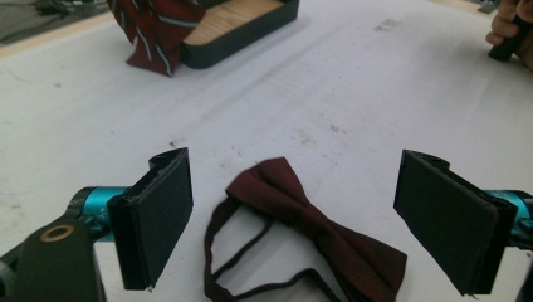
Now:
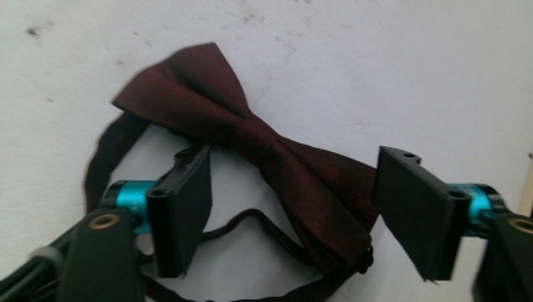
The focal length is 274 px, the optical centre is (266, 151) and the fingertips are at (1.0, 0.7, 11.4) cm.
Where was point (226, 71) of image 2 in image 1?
[292, 175]
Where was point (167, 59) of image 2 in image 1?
[256, 166]
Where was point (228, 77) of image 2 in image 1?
[293, 179]
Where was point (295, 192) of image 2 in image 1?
[342, 257]
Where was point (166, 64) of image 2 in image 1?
[255, 169]
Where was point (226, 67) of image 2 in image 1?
[292, 173]
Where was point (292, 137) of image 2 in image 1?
[337, 222]
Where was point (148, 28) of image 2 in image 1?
[241, 145]
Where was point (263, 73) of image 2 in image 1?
[315, 178]
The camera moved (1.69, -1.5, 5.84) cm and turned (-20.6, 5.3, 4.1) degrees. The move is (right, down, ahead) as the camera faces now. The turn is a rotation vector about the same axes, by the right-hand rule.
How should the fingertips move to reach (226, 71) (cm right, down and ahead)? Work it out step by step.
In image 1: (292, 175)
Lens distortion: small
Corrected for the turn = (292, 175) rotated by (20.6, -5.3, -4.1) degrees = (265, 74)
Disparity in x = 265 - 226 = 39 px
Pixels from centre = 265 - 266 = -1 px
Depth = (focal length * move right - pixels from centre * move ahead) / disparity = (274 * 1.69 - (-1) * 5.84) / 39 = (463.06 - (-5.84)) / 39 = 468.9 / 39 = 12.0 cm
Right of the camera = (x - centre x) * depth / focal length = (226 - 266) * 12.0 / 274 = -1.8 cm
Down from the camera = (y - centre y) * depth / focal length = (71 - 151) * 12.0 / 274 = -3.5 cm
Offset = (right, down, depth) - fingertips = (-1.8, -3.5, 12.0) - (1.0, 0.7, 11.4) = (-2.8, -4.2, 0.6) cm
Would closing now pinch that exact spot? no
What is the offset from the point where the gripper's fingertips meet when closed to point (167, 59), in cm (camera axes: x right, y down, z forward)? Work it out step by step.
In image 1: (256, 166)
Lens distortion: small
Corrected for the turn = (256, 166) rotated by (20.6, -5.3, -4.1) degrees = (227, 66)
Disparity in x = 227 - 167 = 60 px
Pixels from centre = 227 - 266 = -39 px
Depth = (focal length * move right - pixels from centre * move ahead) / disparity = (274 * 1.69 - (-39) * 5.84) / 60 = (463.06 - (-227.76)) / 60 = 690.82 / 60 = 11.5 cm
Right of the camera = (x - centre x) * depth / focal length = (167 - 266) * 11.5 / 274 = -4.2 cm
Down from the camera = (y - centre y) * depth / focal length = (59 - 151) * 11.5 / 274 = -3.9 cm
Offset = (right, down, depth) - fingertips = (-4.2, -3.9, 11.5) - (1.0, 0.7, 11.4) = (-5.2, -4.6, 0.1) cm
Would closing now pinch that exact spot? no
